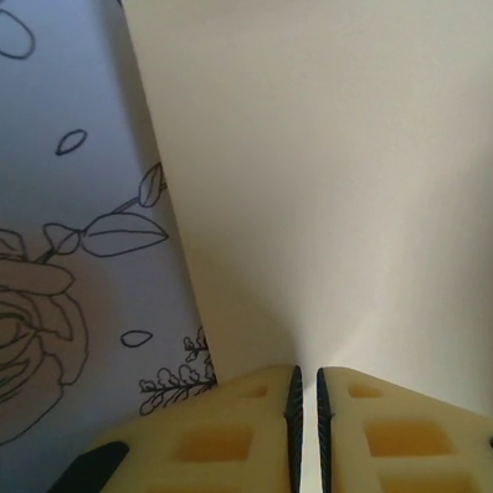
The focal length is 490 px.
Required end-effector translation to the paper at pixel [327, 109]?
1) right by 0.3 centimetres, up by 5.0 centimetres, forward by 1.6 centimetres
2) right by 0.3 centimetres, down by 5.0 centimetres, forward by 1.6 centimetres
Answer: 1
